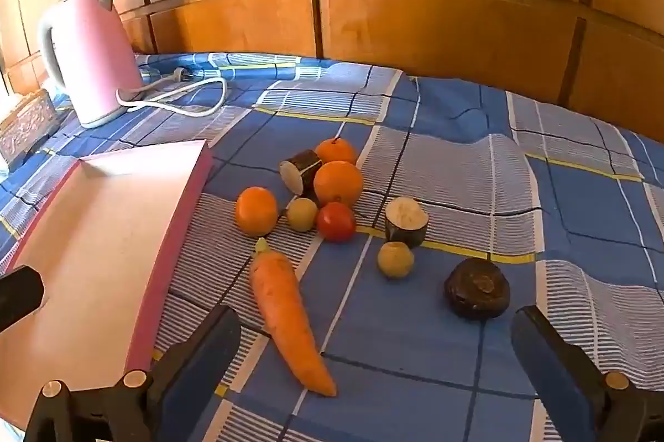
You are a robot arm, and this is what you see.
Does the red tomato measure less than 0.6 inches from side to side?
no
Find the true width of the small yellow-green fruit located at column 396, row 257.
1.0 inches
Which is nearer to us in this shot, the red tomato or the carrot?
the carrot
